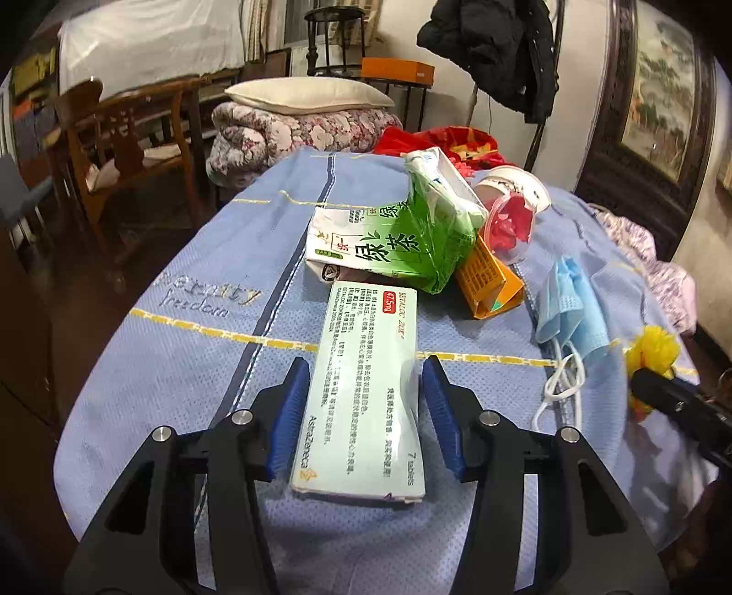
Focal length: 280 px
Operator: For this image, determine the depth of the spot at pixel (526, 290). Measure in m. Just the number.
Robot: 0.182
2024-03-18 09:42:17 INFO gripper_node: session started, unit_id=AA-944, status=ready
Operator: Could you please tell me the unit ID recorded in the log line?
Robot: AA-944
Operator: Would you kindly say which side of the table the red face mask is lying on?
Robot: The face mask is on the right side of the table, but it is light blue rather than red.
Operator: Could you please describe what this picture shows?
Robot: A gripper's two dark jaws are positioned around a white AstraZeneca medicine box on a blue cloth-covered table, with a green tea package, a cup, a face mask and other items nearby in a furnished room.
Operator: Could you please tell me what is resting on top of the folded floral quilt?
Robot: A cream-coloured pillow.
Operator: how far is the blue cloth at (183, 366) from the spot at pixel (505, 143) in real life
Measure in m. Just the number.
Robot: 1.525
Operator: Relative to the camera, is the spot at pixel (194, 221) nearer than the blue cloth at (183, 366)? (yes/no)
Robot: no
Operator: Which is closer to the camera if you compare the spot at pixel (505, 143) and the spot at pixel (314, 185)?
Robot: spot at pixel (314, 185)
